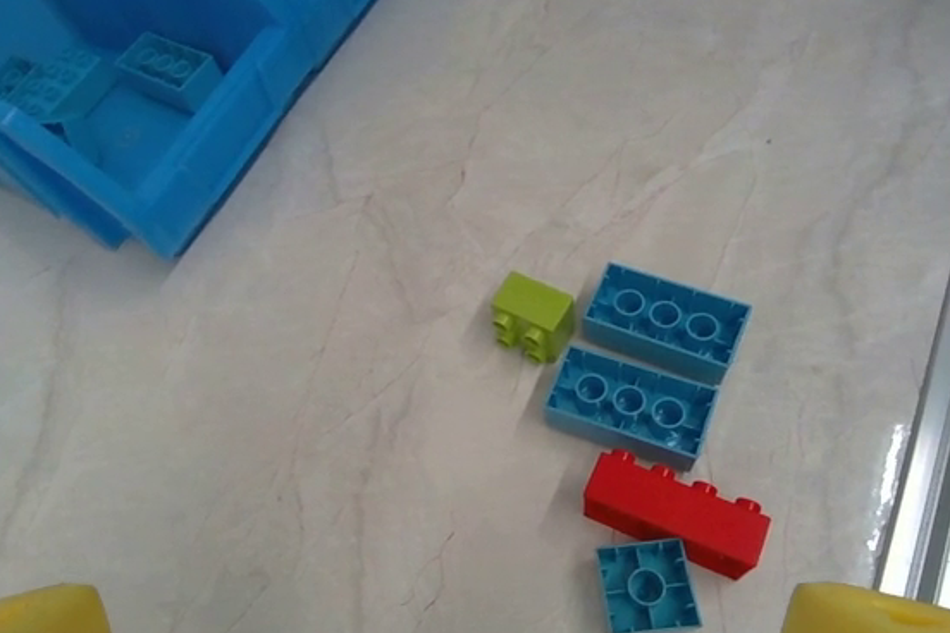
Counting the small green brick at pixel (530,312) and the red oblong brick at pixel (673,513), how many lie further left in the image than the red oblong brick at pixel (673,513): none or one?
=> One
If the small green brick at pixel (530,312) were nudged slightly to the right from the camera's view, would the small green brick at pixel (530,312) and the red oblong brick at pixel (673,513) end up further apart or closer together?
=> Closer together
